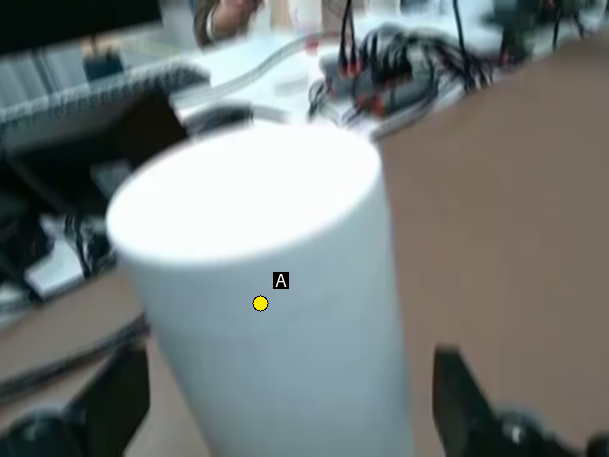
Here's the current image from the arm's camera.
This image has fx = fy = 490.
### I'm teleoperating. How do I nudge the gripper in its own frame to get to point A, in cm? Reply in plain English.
I'd say 0.1 centimetres left, 4.0 centimetres up and 6.6 centimetres back.

